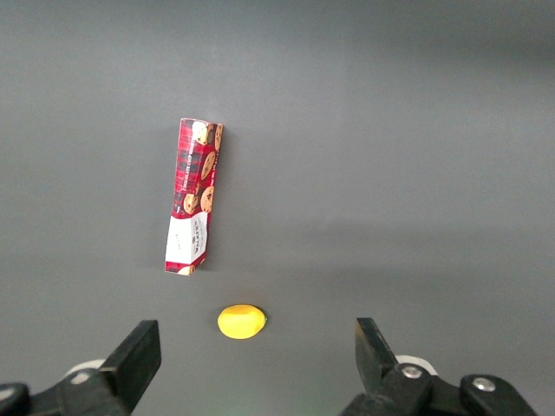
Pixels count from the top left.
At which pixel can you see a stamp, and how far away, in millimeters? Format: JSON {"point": null, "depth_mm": null}
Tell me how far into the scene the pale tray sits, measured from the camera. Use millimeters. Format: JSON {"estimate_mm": null}
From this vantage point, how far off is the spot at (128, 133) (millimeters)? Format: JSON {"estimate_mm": 536}
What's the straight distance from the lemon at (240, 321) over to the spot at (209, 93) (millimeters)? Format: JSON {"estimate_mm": 378}
